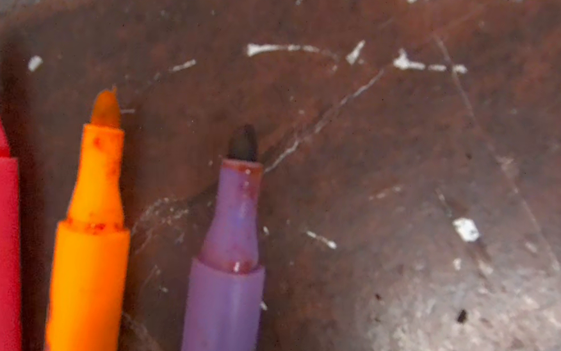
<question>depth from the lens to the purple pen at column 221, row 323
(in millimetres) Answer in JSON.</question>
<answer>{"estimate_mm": 80}</answer>
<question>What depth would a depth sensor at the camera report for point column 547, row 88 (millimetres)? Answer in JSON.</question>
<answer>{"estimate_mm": 95}</answer>
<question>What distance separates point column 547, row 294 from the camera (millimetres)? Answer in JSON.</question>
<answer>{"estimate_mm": 97}</answer>
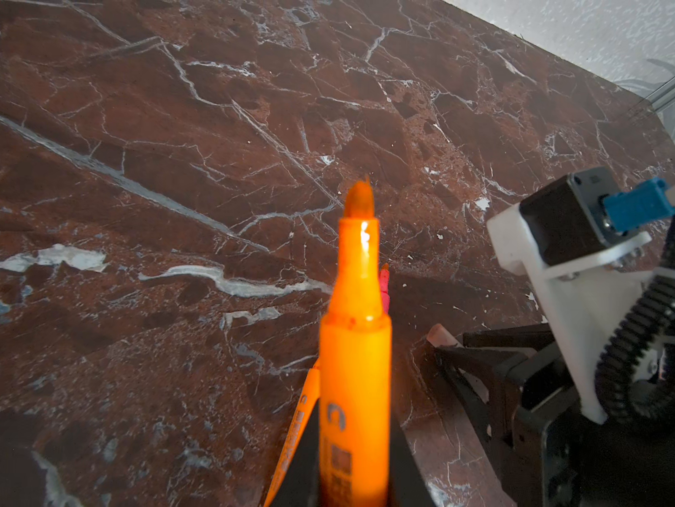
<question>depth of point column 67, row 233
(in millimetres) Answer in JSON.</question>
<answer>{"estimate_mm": 177}</answer>
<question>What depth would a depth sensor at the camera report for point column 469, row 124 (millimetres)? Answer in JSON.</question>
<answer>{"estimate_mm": 343}</answer>
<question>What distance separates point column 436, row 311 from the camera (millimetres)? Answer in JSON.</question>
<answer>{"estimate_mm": 230}</answer>
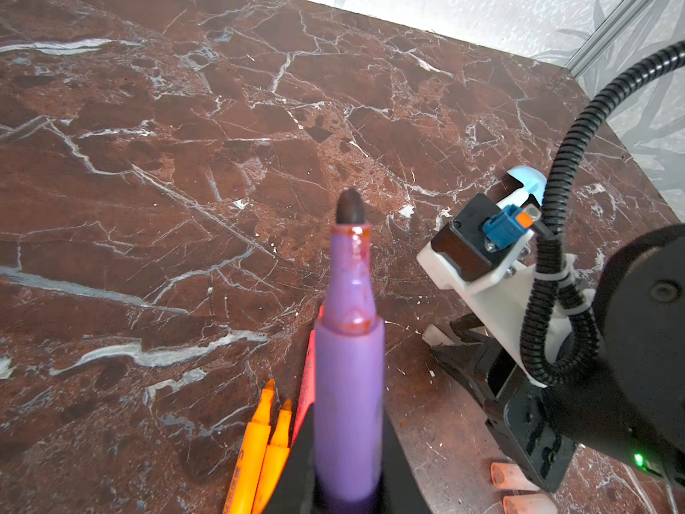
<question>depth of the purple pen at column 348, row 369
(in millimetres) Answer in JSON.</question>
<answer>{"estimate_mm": 56}</answer>
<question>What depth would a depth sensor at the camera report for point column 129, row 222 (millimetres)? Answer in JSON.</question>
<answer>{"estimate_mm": 229}</answer>
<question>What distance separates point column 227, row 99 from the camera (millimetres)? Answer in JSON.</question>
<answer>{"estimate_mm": 313}</answer>
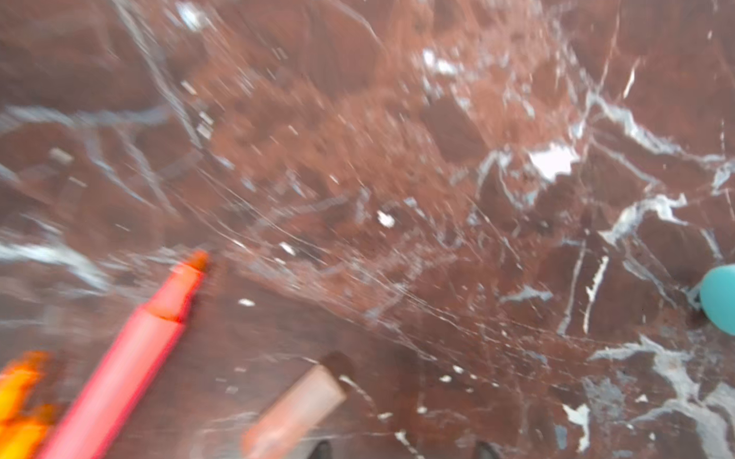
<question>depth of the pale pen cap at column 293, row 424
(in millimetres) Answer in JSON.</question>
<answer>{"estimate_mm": 132}</answer>
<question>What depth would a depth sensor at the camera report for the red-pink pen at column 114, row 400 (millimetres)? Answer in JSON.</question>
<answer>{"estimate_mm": 129}</answer>
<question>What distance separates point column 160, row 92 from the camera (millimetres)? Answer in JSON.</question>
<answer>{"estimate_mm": 167}</answer>
